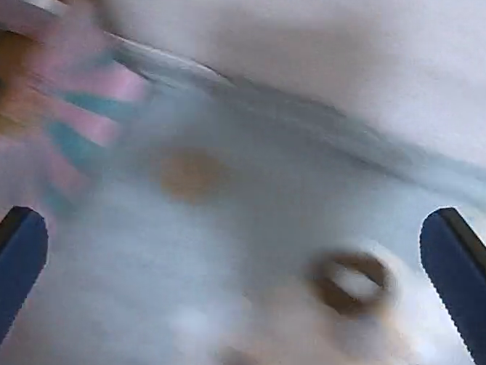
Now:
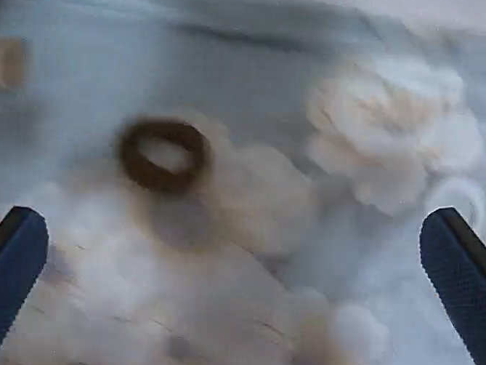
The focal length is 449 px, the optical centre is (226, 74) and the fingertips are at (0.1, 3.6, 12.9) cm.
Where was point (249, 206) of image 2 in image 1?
[418, 331]
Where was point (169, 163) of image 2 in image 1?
[357, 291]
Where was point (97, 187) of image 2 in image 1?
[283, 302]
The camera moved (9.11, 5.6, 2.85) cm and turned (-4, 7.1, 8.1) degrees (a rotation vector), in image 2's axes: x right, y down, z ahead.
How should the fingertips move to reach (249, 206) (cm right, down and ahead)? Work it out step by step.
Match in image 1: (418, 331)
Lens distortion: too large to triangulate
Estimated depth ≈ 20.9 cm
Right of the camera ≈ 1.1 cm
Down from the camera ≈ 6.3 cm
Offset = (right, down, depth) − fingertips = (1.1, 6.3, 20.9) − (0.1, 3.6, 12.9) = (1.0, 2.7, 8.0) cm
Between the fingers? no
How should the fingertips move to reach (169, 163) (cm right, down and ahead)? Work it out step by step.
Match in image 1: (357, 291)
Lens distortion: too large to triangulate
Estimated depth ≈ 22.2 cm
Right of the camera = (x − centre x) × depth / focal length = (169 − 226) × 22.2 / 449 = -2.8 cm
Down from the camera = (y − centre y) × depth / focal length = (163 − 74) × 22.2 / 449 = 4.4 cm
Offset = (right, down, depth) − fingertips = (-2.8, 4.4, 22.2) − (0.1, 3.6, 12.9) = (-2.9, 0.8, 9.3) cm
Between the fingers? no
